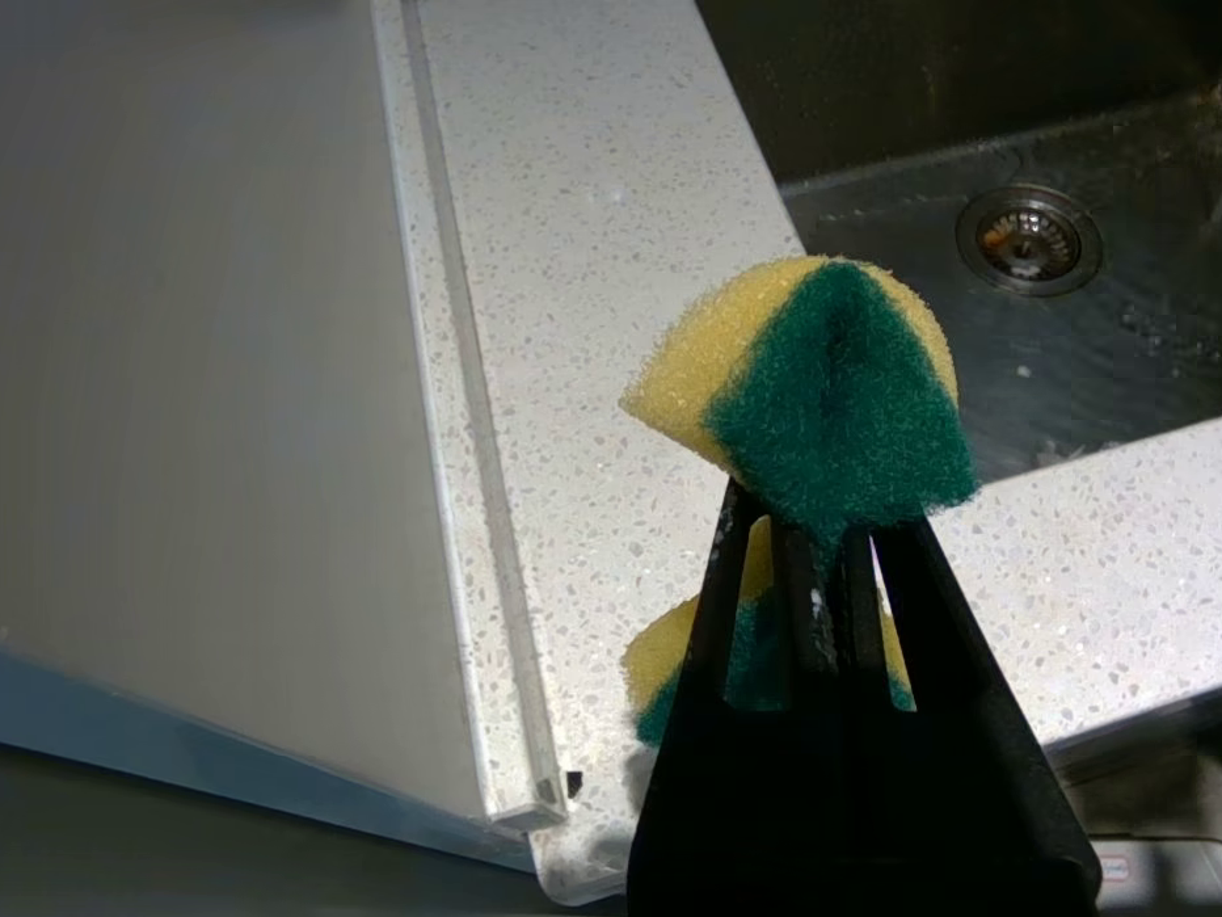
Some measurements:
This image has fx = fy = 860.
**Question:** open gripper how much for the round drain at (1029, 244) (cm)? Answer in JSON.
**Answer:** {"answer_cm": 11.7}

